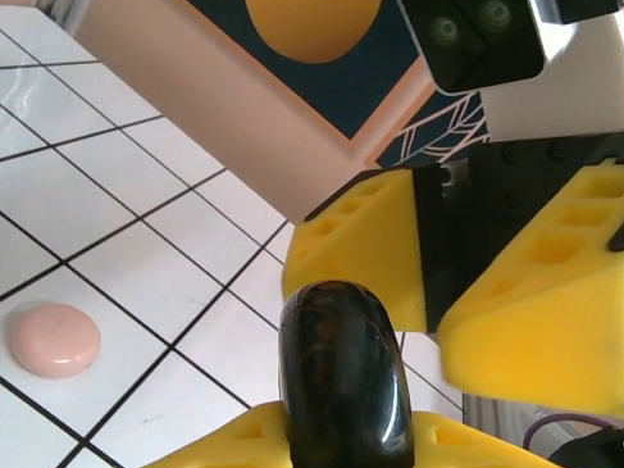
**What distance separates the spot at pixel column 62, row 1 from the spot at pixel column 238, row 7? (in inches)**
Close to 9.2 inches.

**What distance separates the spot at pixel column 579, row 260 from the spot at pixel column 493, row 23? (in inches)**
Close to 3.2 inches.

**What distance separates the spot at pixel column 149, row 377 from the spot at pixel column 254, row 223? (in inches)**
Close to 10.4 inches.

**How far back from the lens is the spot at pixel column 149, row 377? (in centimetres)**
35.5 centimetres.

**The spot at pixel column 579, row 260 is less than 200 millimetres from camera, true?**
yes

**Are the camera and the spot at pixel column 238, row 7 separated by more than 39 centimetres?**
yes

